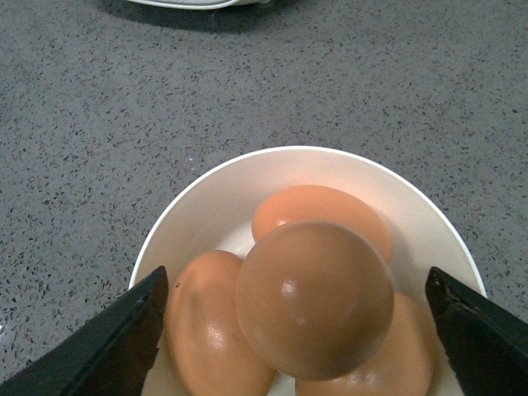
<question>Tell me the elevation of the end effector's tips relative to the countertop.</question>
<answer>The tips are 2.2 inches up.</answer>
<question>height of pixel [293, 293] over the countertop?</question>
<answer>Its height is 3.1 inches.</answer>
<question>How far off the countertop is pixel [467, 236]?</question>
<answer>Its height is 0.0 inches.</answer>
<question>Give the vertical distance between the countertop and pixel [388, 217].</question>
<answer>Its height is 1.4 inches.</answer>
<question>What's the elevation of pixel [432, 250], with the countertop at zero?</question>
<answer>Its height is 1.5 inches.</answer>
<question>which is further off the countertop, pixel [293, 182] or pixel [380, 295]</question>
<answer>Pixel [380, 295] is higher.</answer>
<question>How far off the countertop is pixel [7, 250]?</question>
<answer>Its height is 0.0 inches.</answer>
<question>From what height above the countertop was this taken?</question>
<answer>It's 6.1 inches up.</answer>
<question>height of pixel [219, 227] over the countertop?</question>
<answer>Its height is 1.0 inches.</answer>
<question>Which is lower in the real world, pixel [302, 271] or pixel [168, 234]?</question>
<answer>It's pixel [168, 234].</answer>
